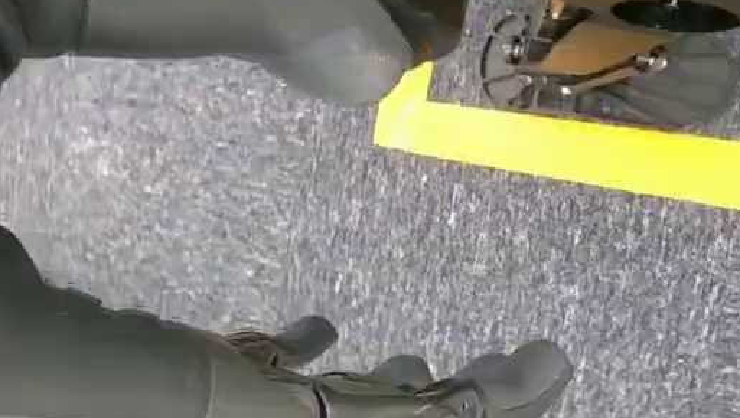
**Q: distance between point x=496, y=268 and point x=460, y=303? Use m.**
A straight line from point x=496, y=268 to point x=460, y=303 would be 0.033 meters long.

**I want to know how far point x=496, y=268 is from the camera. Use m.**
The depth of point x=496, y=268 is 0.352 meters.

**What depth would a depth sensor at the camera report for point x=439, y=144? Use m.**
The distance from the camera to point x=439, y=144 comes out to 0.381 meters.

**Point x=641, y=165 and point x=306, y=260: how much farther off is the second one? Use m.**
Point x=306, y=260 sits deeper in the scene than point x=641, y=165, by 0.154 meters.

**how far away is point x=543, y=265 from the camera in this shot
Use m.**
The z-distance from the camera to point x=543, y=265 is 0.333 meters.

